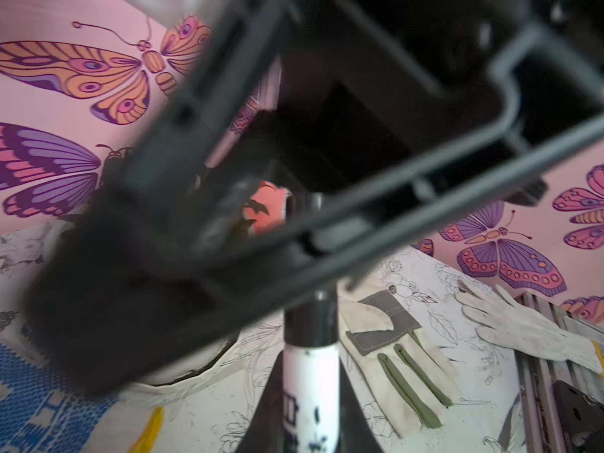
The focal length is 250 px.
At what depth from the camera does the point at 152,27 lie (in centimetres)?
44.0

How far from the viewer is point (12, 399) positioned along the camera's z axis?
232 millimetres

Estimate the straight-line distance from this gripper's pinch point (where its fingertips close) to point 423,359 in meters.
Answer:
0.317

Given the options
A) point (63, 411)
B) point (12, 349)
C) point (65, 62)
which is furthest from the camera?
point (65, 62)

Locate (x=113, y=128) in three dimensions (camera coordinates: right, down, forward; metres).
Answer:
(-0.332, -0.163, 0.454)

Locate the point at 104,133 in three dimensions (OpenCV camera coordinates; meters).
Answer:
(-0.341, -0.151, 0.445)

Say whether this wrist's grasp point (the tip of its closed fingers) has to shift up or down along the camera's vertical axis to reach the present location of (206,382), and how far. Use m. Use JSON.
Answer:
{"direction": "down", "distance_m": 0.108}

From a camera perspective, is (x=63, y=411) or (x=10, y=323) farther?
(x=10, y=323)

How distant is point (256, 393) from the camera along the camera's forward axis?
28.0 centimetres

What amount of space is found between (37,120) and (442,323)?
0.679 meters

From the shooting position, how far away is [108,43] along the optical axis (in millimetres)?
401

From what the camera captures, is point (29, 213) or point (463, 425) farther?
point (29, 213)

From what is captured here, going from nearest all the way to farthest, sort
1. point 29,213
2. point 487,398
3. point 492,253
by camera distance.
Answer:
1. point 487,398
2. point 29,213
3. point 492,253

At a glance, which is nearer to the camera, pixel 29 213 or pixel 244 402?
pixel 244 402

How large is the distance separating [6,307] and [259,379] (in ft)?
0.985

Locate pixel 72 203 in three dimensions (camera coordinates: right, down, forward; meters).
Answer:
(-0.399, -0.038, 0.450)

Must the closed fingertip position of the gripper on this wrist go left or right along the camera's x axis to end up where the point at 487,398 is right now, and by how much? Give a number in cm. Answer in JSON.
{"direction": "right", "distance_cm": 23.9}

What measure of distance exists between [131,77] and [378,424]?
1.874 feet

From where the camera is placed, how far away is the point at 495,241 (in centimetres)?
52.7

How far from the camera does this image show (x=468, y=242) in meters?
0.557

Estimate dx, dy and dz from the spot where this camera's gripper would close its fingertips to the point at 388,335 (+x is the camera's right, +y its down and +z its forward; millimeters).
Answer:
(122, 97, 270)

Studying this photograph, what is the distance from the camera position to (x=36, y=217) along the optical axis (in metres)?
0.415

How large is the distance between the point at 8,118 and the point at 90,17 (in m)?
0.175

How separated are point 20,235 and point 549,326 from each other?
87.2 cm

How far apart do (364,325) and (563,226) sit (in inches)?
16.74

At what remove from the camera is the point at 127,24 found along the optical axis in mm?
410

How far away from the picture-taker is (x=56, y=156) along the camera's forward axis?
15.99 inches
